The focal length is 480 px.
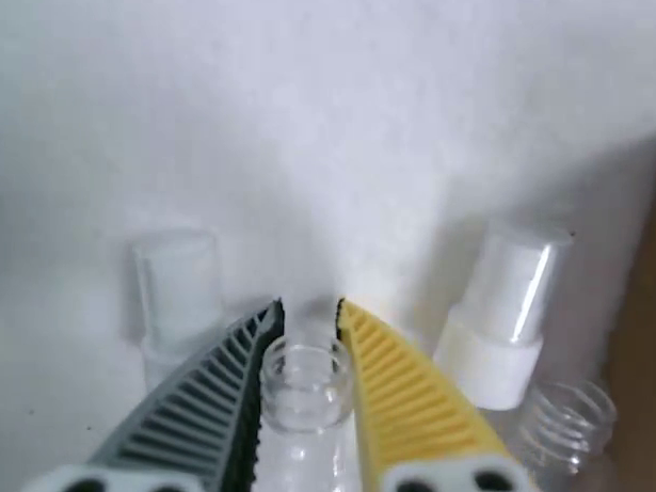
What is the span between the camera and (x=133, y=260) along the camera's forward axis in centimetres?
12.0

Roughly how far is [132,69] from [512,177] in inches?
3.49

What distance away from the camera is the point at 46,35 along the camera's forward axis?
0.10 m

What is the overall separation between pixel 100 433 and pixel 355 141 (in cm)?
11.2

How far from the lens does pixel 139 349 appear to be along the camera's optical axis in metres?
0.13

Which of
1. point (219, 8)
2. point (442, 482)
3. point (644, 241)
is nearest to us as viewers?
point (442, 482)

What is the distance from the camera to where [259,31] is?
10.1cm

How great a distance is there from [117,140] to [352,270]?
0.06 m

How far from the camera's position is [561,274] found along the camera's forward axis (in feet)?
0.41

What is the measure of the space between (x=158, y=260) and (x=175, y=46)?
0.153 ft

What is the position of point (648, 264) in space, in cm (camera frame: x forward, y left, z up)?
(12.0, -7.9, -0.4)

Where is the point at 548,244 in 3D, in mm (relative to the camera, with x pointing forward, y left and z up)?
(119, -54, 0)

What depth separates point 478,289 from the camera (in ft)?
0.40

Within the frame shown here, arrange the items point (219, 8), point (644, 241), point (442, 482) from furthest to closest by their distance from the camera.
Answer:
point (644, 241)
point (219, 8)
point (442, 482)

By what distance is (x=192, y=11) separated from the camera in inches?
3.90

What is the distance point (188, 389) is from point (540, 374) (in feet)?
0.32

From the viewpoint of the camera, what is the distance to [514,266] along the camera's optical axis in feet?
0.39

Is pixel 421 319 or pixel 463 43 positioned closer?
pixel 463 43

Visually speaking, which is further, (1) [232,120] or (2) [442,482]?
(1) [232,120]

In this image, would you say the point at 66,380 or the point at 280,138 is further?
the point at 66,380

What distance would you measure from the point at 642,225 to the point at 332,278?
0.08 m

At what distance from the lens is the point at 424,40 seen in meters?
0.10

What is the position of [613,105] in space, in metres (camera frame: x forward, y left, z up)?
(0.108, -0.064, 0.032)
